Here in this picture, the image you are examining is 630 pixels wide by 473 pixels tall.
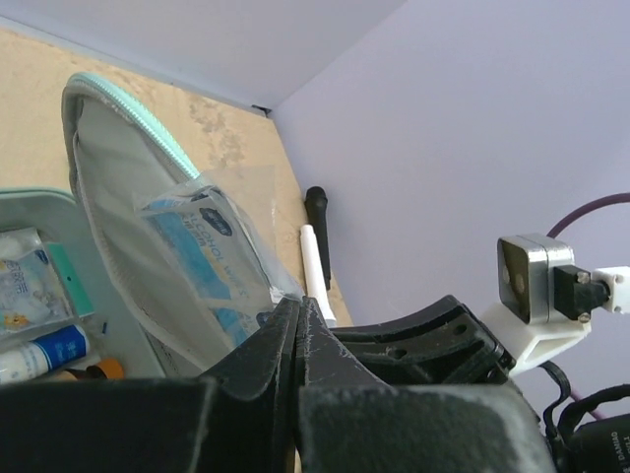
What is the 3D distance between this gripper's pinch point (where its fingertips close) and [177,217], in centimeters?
6.0

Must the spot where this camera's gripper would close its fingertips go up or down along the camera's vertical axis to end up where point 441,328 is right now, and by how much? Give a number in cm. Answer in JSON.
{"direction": "down", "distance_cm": 2.2}

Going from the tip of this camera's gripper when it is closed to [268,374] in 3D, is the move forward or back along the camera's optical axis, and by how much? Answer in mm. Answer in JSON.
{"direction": "back", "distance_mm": 72}

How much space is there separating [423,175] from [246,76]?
402 millimetres

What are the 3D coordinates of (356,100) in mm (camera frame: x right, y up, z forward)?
(74, 292, 801)

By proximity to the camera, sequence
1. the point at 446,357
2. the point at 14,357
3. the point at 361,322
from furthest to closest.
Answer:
the point at 361,322
the point at 14,357
the point at 446,357

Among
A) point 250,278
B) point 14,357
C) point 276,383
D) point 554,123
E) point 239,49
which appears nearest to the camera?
point 276,383

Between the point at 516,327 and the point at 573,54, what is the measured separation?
0.595 meters

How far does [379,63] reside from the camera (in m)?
0.771

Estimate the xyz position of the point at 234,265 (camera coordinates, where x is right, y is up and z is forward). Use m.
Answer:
(-0.033, -0.010, 0.148)

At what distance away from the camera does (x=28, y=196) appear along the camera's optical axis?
1.065 ft

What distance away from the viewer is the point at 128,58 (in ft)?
1.961

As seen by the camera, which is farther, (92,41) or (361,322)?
(361,322)

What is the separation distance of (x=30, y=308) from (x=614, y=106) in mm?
774

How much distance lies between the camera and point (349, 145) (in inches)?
32.00

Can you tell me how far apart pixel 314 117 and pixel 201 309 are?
75.2 centimetres

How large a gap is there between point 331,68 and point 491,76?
13.15 inches

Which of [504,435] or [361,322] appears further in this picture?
[361,322]

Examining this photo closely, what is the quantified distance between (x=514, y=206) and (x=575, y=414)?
19.97 inches

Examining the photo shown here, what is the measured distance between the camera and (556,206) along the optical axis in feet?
2.011

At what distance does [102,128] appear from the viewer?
18.8 centimetres

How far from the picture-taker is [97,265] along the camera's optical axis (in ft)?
1.143

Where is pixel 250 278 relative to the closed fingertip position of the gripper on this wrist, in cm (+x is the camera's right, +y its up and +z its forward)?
(-1.9, 1.0, -0.2)

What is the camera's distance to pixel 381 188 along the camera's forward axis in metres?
0.778

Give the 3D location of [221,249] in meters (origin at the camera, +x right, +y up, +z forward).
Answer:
(-0.038, -0.004, 0.148)

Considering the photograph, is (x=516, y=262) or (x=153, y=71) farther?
(x=153, y=71)

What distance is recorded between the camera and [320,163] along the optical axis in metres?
0.851
